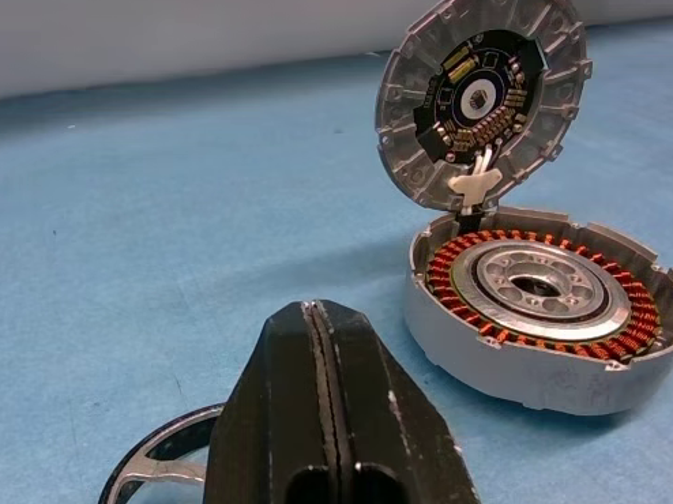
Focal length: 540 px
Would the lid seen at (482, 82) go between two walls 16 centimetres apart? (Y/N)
Y
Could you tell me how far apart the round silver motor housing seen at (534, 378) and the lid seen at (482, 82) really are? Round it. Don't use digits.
ten centimetres
